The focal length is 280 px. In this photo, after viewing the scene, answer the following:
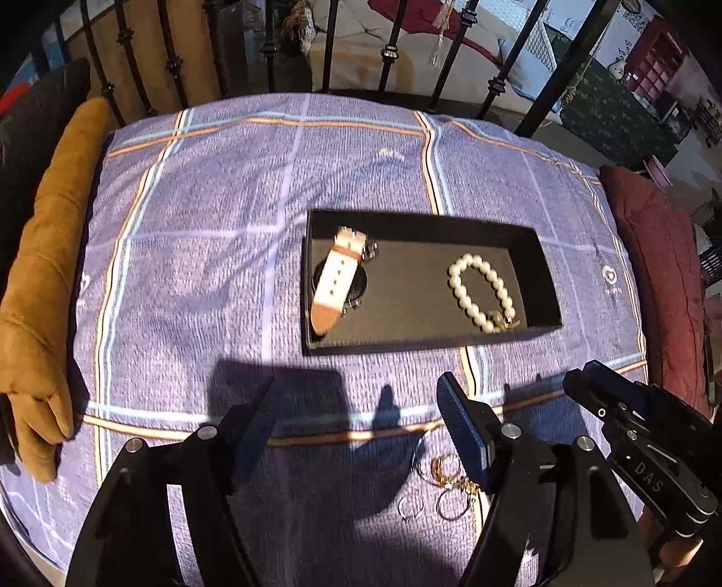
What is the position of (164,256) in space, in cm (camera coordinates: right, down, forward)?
(-16.5, -4.0, 18.8)

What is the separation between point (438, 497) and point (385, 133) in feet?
1.17

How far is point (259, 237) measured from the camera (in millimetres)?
207

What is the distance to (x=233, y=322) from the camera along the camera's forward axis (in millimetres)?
180

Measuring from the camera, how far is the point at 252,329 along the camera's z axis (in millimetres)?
181

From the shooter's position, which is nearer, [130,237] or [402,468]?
[402,468]

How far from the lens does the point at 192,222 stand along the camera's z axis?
0.20 metres

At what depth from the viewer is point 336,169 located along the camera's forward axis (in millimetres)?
240

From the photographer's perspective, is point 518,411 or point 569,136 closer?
point 518,411

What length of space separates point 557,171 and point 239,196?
43.5 cm

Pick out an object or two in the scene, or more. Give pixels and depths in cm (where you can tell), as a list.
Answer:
- white pearl bracelet (481,291)
- purple plaid bedspread (202,216): 20.6 cm

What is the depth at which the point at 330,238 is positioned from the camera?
21.5 cm

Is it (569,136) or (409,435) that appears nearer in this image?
(409,435)

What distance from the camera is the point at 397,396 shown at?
18.5 centimetres

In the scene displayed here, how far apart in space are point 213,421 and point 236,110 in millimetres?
335

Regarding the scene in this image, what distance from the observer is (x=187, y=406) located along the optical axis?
156 mm

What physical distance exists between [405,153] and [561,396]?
0.933 ft

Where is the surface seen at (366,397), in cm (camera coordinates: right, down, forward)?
(0.4, 6.3, 18.2)
